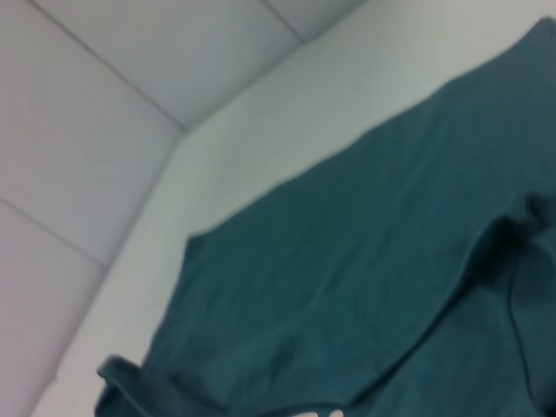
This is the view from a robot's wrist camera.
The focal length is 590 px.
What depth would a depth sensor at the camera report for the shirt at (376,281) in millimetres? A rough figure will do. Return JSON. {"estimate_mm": 474}
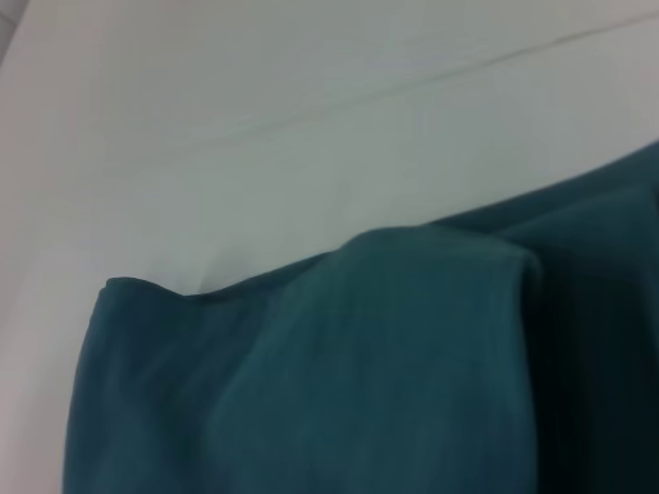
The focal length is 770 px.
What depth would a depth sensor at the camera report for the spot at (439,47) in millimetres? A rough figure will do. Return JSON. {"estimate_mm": 371}
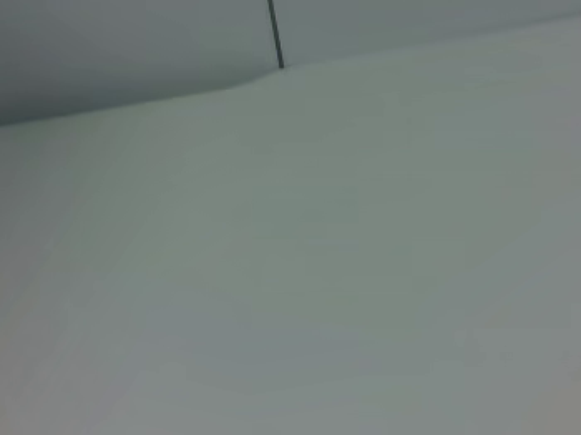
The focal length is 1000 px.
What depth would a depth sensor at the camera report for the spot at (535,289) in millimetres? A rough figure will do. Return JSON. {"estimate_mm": 515}
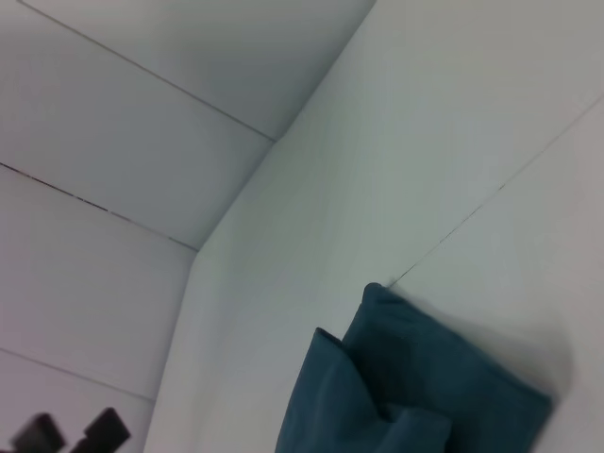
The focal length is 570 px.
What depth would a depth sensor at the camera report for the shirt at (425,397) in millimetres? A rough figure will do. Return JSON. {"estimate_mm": 373}
